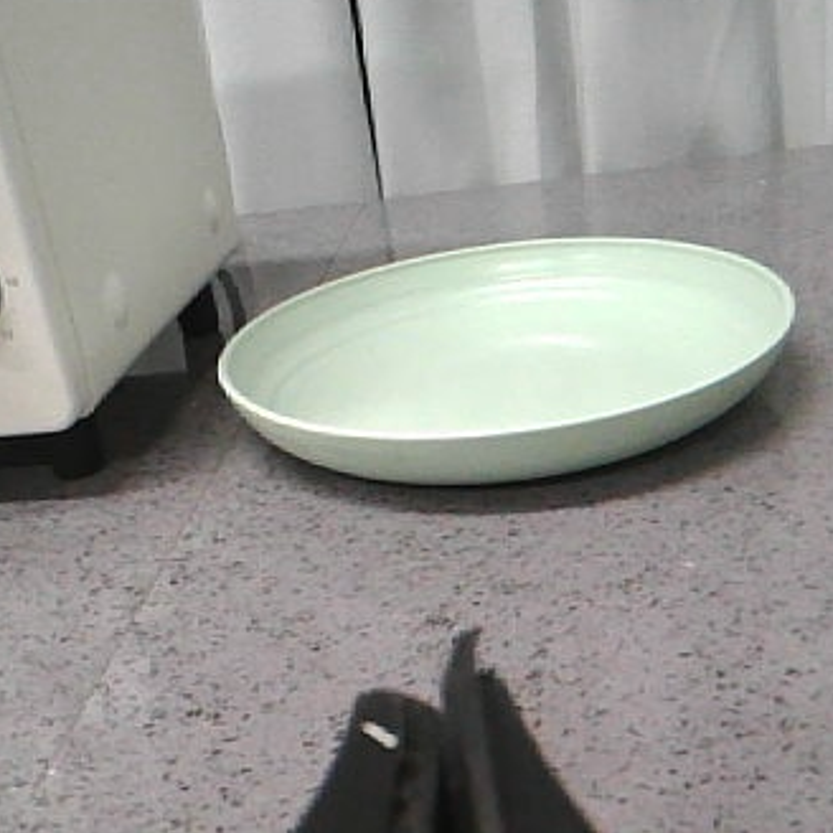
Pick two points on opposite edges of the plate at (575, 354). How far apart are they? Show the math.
Actual size ~ 18.1 cm
Edge pixels: (226, 394), (786, 331)
Size in the image = sqrt((786 - 226)**2 + (394 - 331)**2) = 564 px
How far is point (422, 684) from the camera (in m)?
0.290
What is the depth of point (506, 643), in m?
0.301
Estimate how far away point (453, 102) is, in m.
0.732
